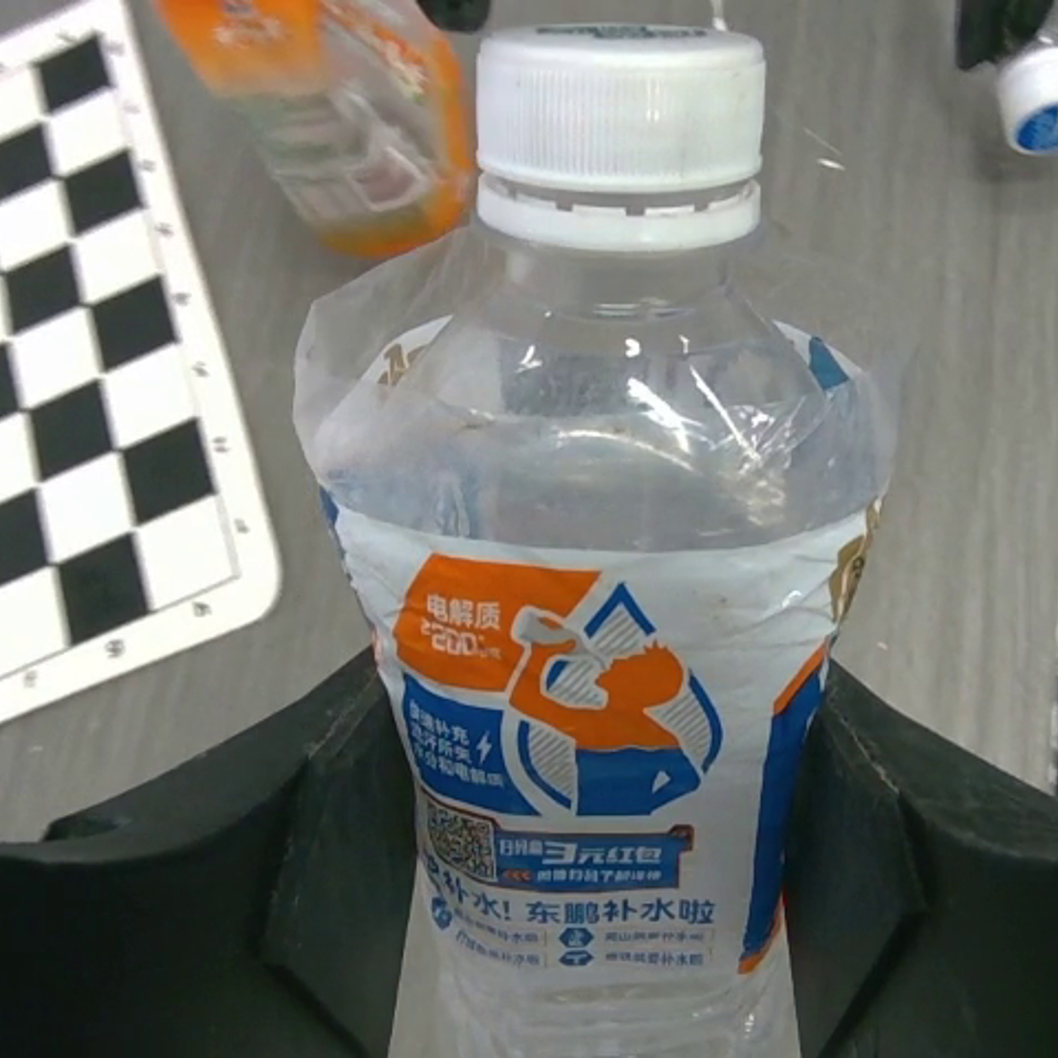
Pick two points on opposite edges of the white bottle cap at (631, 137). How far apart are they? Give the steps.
Real size ~ 2.8 cm
Opposite edges: (477, 137), (761, 137)
Size in the image = 761 - 477 = 284 px
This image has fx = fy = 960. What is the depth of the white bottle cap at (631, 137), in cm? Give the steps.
Depth = focal length * real size / size in the image = 960 * 2.8 / 284 = 9.5 cm
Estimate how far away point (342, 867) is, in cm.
9.8
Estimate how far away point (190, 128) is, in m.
0.435
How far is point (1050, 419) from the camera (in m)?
0.338
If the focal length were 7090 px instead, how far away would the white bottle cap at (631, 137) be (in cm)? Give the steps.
Depth = focal length * real size / size in the image = 7090 * 2.8 / 284 = 69.9 cm
